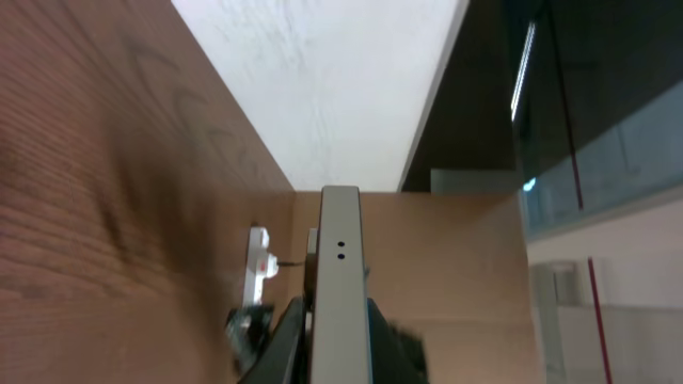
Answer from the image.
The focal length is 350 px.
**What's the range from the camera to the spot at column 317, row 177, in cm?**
113 cm.

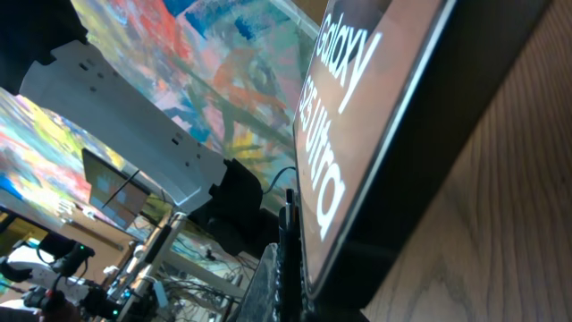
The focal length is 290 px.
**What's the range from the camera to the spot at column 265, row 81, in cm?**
96 cm.

